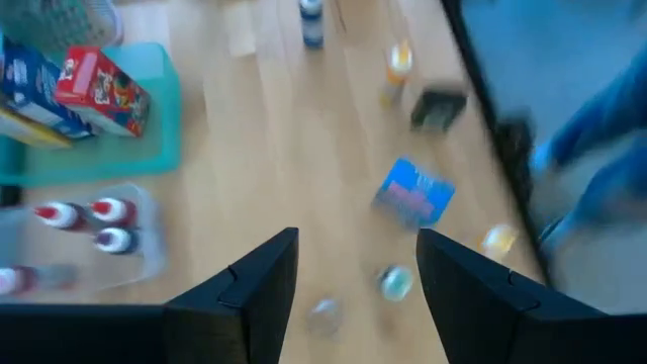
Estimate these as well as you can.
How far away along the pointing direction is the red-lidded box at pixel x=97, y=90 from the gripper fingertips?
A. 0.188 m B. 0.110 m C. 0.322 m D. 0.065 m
C
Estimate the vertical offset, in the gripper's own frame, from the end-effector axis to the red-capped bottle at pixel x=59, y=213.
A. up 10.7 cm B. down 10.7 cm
B
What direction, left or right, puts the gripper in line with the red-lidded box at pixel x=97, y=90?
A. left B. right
A
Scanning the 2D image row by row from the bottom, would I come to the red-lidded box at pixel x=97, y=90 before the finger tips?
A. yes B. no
B
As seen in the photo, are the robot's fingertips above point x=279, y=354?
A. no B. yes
B
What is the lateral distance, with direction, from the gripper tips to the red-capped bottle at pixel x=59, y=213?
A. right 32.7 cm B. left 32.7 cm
B
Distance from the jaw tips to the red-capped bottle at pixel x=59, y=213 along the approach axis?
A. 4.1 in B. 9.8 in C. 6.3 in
B
